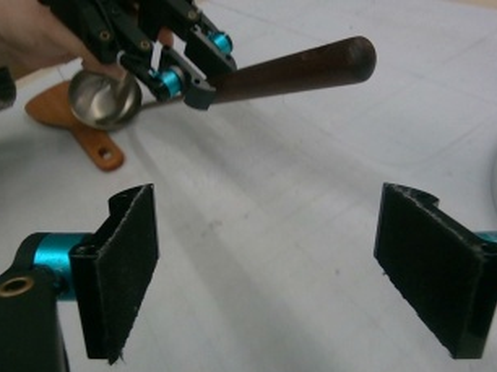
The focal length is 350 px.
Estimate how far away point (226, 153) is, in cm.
28.0
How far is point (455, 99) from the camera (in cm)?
25.9
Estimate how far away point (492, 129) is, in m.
0.231
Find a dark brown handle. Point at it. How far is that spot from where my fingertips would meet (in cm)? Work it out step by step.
Where the fingertips would meet: pixel (259, 214), depth ≈ 11.2 cm
Dark brown handle: pixel (337, 64), depth ≈ 14.7 cm
Ahead = object depth − fingertip depth = 14.7 − 11.2 = 3.5 cm
Right of the fingertips ≈ 3.5 cm
Down from the fingertips ≈ -6.1 cm
Total distance = √(ahead² + right² + down²) = √(3.5² + 3.5² + (-6.1)²) = 7.9 cm
